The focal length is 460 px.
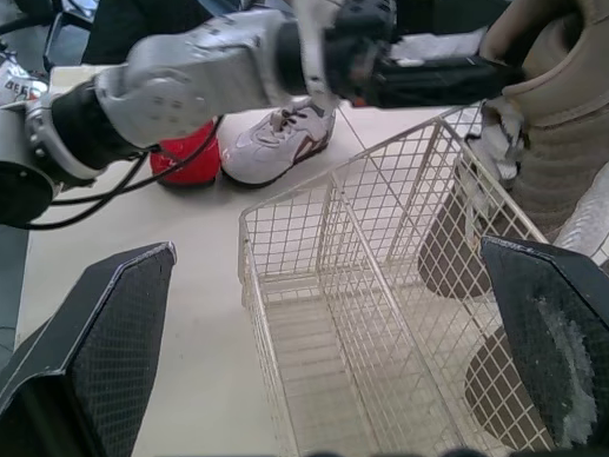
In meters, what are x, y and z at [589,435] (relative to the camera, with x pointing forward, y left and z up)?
(0.066, -0.041, -0.030)

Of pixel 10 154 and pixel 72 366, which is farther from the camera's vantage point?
pixel 10 154

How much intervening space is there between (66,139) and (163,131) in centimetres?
6.4

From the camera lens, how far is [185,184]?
0.48m

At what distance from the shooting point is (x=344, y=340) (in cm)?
39.6

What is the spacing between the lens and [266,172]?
498mm

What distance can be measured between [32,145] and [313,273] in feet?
0.84

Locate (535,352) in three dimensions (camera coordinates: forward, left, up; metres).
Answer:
(0.079, -0.040, -0.022)

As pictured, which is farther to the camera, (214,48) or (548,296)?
(214,48)

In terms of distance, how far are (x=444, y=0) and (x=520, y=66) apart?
0.08 meters

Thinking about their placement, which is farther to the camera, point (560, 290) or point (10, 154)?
point (10, 154)

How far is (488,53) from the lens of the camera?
233 millimetres

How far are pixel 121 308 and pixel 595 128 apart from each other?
0.21m

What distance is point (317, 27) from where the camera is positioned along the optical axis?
0.24 m

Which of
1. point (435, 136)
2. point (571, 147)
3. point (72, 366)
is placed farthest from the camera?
point (435, 136)

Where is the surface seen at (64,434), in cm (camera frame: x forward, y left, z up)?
(6.0, 3.2, -2.8)

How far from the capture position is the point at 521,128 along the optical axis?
234 millimetres

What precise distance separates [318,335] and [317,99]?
0.692 ft

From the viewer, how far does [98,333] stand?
65mm

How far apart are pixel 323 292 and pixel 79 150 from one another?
0.24 meters

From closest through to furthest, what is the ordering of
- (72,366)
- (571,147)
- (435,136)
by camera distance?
(72,366)
(571,147)
(435,136)

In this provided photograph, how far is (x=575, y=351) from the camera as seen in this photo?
0.225 feet

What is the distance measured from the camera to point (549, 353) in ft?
0.24
